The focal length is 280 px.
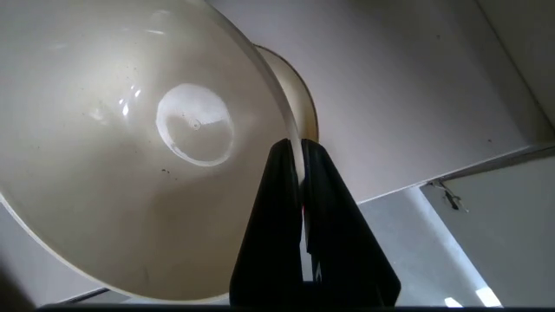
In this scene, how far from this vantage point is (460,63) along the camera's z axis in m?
0.198

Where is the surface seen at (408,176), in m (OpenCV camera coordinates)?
(0.092, 0.015, 0.198)

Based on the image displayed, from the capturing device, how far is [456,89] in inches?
7.75

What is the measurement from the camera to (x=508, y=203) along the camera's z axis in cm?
24.2

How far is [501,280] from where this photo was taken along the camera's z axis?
13.96 inches

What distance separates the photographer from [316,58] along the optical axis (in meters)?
0.228

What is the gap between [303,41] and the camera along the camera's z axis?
0.751 feet

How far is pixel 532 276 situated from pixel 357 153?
0.229 meters

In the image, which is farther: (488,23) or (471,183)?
(471,183)

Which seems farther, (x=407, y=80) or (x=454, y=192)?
(x=454, y=192)

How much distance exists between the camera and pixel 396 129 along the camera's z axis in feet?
0.675

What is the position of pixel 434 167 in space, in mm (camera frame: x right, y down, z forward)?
(108, 9, 195)

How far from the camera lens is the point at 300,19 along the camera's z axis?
228 millimetres

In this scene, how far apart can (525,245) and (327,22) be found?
0.261 metres

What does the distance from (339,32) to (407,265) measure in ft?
1.580

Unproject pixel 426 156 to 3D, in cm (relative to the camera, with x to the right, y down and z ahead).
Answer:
(10.4, 0.1, 19.7)

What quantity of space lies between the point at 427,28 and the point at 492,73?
0.054 metres

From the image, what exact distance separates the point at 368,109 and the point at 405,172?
0.174ft

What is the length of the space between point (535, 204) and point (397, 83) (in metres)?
0.135

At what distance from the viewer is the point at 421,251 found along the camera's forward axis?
21.05 inches

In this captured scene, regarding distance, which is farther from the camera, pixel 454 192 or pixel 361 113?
pixel 454 192
